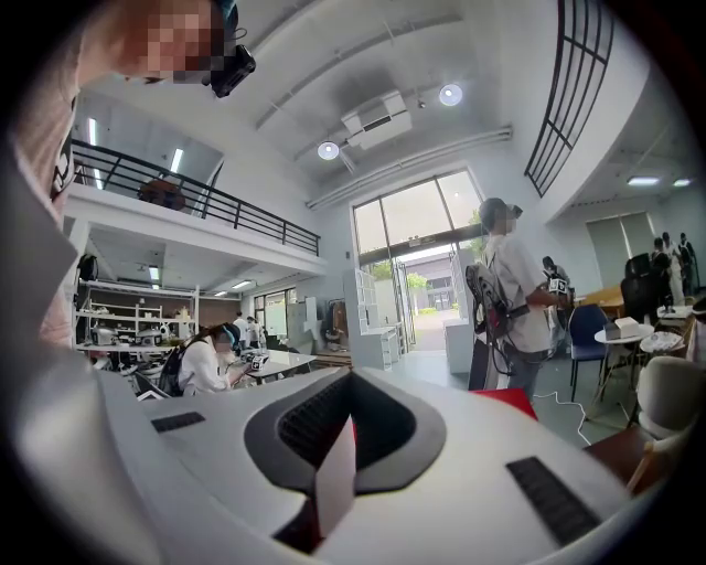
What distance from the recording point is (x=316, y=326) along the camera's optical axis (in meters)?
3.68

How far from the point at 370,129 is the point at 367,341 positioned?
3586 mm

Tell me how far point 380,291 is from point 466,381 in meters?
2.44

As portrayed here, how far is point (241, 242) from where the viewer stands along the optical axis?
239.8cm

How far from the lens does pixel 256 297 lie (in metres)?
5.32

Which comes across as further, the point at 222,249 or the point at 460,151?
the point at 460,151

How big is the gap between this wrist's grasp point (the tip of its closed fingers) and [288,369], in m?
1.28

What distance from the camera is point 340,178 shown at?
394.4 cm

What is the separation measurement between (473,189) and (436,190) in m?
0.84

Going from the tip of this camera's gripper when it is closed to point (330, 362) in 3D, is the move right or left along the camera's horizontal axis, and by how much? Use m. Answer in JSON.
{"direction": "left", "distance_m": 0.418}

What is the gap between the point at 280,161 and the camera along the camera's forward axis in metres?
3.36

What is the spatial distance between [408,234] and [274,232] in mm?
2895

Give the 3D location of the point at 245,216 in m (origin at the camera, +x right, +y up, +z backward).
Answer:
(-1.984, 1.157, -2.642)

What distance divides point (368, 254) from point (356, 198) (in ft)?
4.92

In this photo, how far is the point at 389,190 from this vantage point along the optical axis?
375.8 centimetres

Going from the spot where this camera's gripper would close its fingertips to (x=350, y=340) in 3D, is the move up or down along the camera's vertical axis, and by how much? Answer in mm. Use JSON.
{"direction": "down", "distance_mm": 891}

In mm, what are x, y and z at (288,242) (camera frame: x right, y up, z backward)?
(-1427, 825, -3472)

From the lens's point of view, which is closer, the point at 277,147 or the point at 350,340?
the point at 350,340

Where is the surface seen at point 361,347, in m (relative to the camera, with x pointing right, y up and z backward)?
(0.118, -1.016, -2.403)

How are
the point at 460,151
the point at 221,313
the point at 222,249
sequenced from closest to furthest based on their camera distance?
the point at 222,249
the point at 460,151
the point at 221,313

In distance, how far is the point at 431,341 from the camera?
324.0 centimetres

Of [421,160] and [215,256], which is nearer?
[215,256]

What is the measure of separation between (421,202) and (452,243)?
1194 mm

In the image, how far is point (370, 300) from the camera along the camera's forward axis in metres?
2.93

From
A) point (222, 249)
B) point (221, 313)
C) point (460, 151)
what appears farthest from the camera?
point (221, 313)

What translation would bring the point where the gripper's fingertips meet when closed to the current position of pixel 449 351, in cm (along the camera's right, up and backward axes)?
(136.1, -95.9, -194.5)

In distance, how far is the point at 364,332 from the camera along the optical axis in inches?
98.80
